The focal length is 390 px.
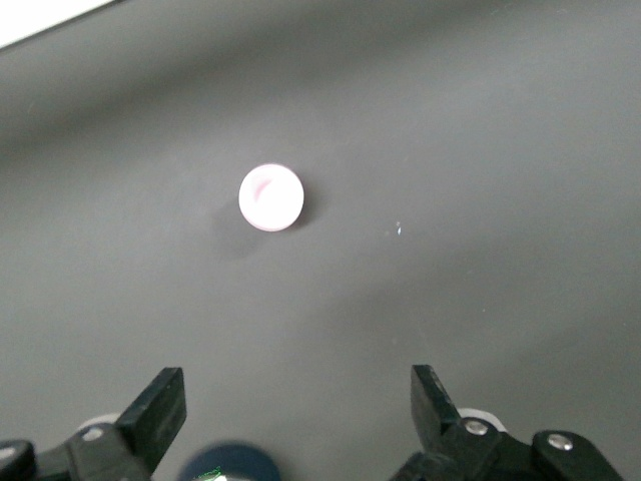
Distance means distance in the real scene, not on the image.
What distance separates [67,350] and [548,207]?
2.397 ft

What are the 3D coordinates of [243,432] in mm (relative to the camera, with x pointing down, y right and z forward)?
(277, -118, 570)

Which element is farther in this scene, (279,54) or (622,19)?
(622,19)

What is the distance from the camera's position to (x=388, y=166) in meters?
0.559

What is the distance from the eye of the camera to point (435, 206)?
0.572m

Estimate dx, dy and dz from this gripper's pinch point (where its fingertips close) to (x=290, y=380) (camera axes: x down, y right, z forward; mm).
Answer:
(137, -38, 406)

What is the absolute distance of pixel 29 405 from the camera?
536 millimetres

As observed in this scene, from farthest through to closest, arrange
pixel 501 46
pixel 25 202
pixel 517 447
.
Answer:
pixel 501 46, pixel 25 202, pixel 517 447

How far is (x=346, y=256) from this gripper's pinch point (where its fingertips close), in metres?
0.405

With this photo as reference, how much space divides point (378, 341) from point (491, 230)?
238 mm

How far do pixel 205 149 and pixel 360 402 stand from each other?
0.430 m

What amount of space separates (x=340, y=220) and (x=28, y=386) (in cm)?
49.1

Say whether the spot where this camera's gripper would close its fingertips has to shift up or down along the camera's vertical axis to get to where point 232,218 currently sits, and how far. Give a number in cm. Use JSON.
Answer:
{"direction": "up", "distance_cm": 9.8}

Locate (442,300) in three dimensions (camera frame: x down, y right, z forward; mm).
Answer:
(83, 179, 585)

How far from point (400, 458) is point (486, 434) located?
1.884 feet

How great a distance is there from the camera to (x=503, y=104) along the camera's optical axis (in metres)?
0.567

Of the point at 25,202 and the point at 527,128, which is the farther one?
the point at 527,128

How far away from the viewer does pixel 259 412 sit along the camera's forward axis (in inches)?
22.42

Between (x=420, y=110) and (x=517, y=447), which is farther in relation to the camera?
(x=420, y=110)

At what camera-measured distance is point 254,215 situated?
0.508 meters

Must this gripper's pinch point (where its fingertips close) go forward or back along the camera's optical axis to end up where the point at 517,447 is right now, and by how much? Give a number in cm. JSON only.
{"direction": "back", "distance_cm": 6.1}

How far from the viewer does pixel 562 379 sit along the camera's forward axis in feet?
2.016

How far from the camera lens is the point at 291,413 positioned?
1.885ft

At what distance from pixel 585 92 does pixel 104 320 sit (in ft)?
2.542

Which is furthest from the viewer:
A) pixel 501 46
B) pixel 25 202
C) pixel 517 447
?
pixel 501 46

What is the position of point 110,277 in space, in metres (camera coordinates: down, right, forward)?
(0.044, -0.294, 0.532)

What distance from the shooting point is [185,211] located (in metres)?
0.536
